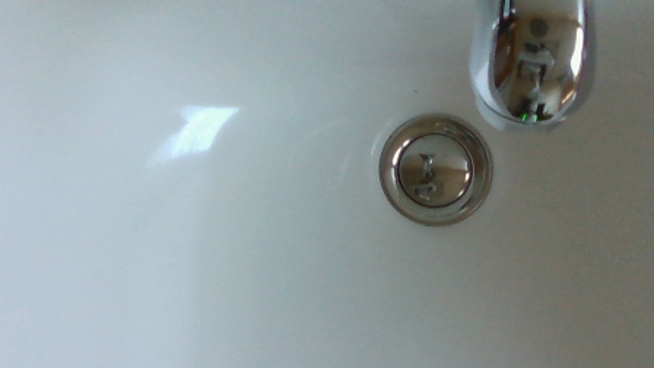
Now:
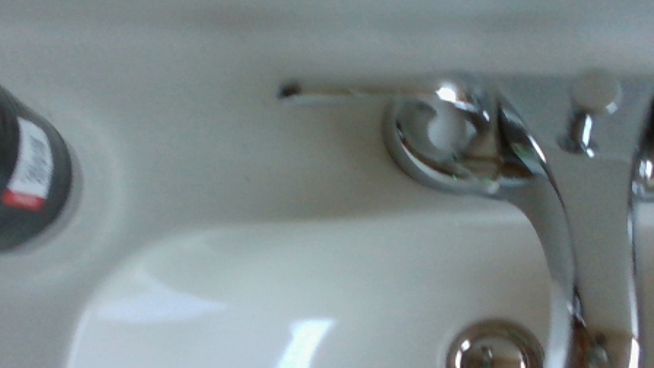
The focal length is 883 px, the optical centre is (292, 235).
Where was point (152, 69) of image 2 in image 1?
out of view
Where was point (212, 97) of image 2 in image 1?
out of view
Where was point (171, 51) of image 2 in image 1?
out of view
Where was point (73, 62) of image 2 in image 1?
out of view
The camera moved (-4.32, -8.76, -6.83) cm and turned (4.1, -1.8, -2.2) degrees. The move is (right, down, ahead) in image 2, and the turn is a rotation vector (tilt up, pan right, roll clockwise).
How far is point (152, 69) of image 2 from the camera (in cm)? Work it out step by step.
Match in image 1: out of view, so can't triangulate
Depth by eye ≈ 35.5 cm
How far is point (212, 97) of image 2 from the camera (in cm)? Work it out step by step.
Match in image 1: out of view, so can't triangulate
Depth by eye ≈ 35.5 cm
